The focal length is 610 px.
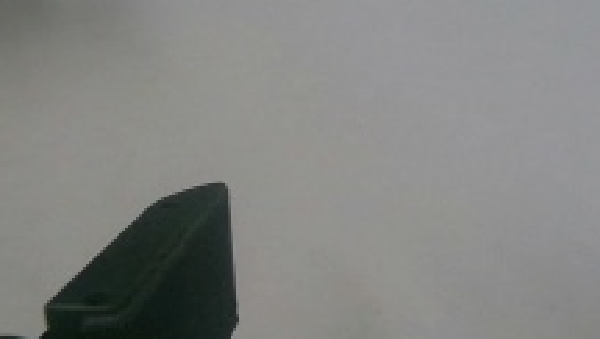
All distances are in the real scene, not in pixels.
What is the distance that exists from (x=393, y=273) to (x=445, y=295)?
0.060 feet

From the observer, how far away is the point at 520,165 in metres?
0.21

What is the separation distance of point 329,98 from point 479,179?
7.8 centimetres

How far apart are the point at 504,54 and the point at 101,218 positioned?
0.18 meters

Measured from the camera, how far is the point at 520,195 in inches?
7.84

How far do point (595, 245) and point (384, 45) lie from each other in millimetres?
139

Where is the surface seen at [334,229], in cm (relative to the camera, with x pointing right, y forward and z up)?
(1.2, 20.4, -2.0)

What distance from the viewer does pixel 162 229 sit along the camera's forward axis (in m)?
0.09

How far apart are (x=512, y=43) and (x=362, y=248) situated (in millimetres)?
130

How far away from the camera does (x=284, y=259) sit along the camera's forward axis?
19.9 centimetres

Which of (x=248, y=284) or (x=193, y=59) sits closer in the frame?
(x=248, y=284)

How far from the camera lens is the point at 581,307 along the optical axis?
165 mm

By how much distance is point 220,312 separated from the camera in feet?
0.30

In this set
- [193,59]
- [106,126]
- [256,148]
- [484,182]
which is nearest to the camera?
[484,182]

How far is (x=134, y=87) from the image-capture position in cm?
28.8

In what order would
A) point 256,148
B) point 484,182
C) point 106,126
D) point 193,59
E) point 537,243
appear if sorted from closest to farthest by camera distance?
point 537,243
point 484,182
point 256,148
point 106,126
point 193,59

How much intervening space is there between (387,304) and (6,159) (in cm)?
17.4

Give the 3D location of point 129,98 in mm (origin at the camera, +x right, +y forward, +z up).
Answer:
(-75, 283, 31)

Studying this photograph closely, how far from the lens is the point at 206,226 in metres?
0.09

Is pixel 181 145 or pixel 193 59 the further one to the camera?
pixel 193 59

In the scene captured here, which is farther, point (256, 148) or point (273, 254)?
point (256, 148)

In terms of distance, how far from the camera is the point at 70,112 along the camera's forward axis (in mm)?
283

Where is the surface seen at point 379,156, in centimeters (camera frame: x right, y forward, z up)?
(3.0, 22.6, 0.5)
